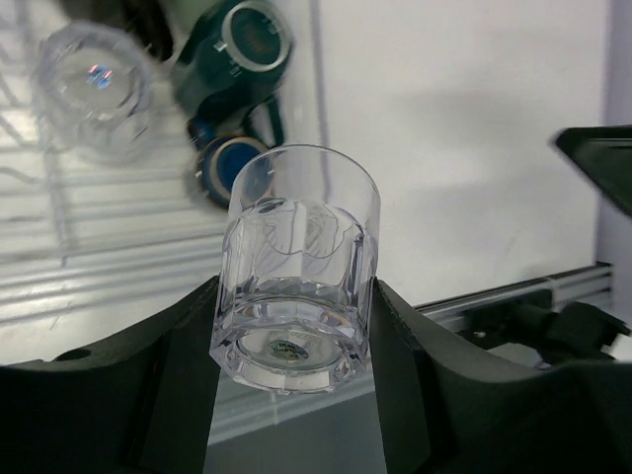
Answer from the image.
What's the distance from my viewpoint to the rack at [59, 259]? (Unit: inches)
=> Somewhere near 13.4 inches.
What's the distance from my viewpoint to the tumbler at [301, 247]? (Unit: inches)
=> Somewhere near 4.7 inches.
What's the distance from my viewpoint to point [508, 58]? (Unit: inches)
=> Somewhere near 21.9 inches.
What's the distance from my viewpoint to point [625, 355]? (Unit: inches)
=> Somewhere near 18.5 inches.
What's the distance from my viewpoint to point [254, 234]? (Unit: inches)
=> Somewhere near 4.8 inches.
